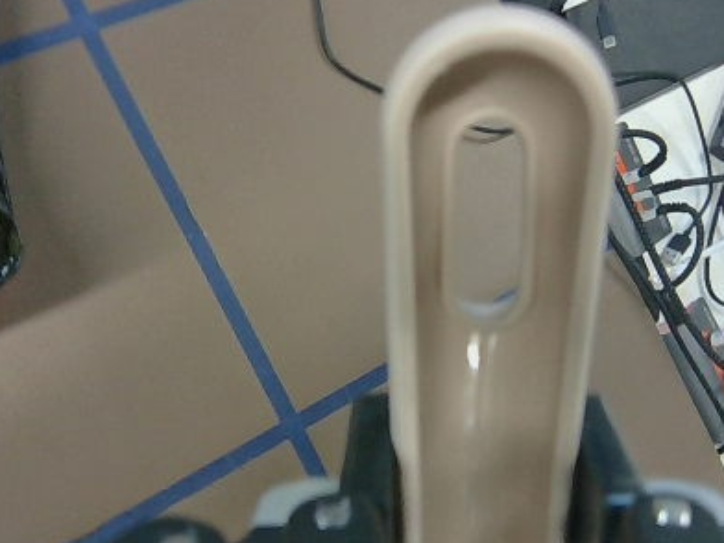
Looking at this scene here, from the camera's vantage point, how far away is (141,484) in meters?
0.434

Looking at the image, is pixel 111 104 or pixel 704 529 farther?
pixel 111 104

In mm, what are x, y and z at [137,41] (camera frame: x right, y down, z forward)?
(-118, -122, 463)

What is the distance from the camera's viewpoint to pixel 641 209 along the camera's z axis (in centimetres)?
65.5

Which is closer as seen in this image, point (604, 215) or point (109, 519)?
point (604, 215)

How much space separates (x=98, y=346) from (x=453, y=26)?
14.25 inches

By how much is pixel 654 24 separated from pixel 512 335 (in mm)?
583

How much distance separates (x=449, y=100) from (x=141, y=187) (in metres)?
0.355

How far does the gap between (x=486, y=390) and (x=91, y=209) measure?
0.338 meters

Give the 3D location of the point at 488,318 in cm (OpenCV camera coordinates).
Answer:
(2.1, 0.8, 14.3)

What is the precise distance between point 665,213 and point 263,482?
39.1cm

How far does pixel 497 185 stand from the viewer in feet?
1.681

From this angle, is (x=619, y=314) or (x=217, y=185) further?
(x=619, y=314)

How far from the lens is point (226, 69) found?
1.556ft

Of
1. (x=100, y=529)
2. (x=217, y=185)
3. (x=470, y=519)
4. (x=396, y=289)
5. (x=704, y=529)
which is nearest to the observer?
(x=704, y=529)

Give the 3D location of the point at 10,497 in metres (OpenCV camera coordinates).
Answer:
(-0.163, 0.105, 0.416)

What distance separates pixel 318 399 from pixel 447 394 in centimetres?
32.2

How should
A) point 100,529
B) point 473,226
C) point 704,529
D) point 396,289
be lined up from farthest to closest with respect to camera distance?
point 473,226 → point 100,529 → point 396,289 → point 704,529

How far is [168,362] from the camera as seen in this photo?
0.445 metres

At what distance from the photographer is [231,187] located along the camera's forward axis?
46.6 cm

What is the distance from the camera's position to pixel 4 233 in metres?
0.388

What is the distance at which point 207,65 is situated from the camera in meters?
0.472

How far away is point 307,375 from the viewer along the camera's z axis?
0.465m
